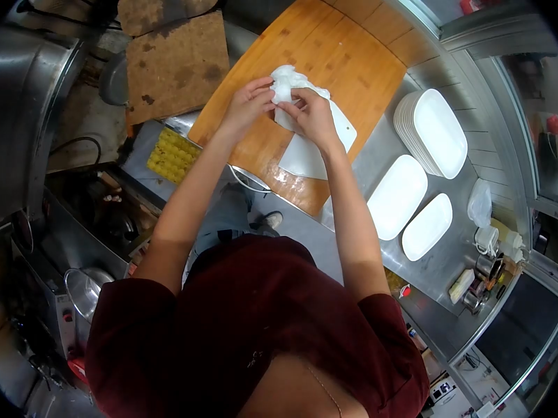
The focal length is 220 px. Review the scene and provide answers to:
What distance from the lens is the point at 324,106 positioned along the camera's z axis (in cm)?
31.4

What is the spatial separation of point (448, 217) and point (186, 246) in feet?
2.46

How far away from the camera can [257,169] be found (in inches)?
17.80

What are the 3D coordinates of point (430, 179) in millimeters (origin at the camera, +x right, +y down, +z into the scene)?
(437, -84, 501)

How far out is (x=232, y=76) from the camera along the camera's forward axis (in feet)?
1.27

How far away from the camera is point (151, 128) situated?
3.625 ft

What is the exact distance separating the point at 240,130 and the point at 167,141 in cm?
106.3

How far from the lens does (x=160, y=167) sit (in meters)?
1.18

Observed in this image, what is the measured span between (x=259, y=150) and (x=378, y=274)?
1.091 ft

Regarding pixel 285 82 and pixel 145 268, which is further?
pixel 285 82

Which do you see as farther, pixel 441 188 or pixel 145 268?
pixel 441 188

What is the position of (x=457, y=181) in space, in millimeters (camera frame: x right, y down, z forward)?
(631, -95, 554)

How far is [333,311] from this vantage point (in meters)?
0.22

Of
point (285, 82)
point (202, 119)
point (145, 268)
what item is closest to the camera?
point (145, 268)

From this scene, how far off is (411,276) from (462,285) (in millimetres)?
395

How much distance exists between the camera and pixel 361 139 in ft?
1.49

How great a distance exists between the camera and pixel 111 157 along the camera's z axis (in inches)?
37.91

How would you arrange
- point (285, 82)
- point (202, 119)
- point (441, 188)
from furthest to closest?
point (441, 188) > point (202, 119) > point (285, 82)

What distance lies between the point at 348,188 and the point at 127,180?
1.39 metres

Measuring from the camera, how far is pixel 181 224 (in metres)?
0.30

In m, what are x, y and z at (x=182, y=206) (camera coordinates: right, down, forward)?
(-0.146, -0.004, 0.302)

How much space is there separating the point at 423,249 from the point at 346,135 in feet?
1.47
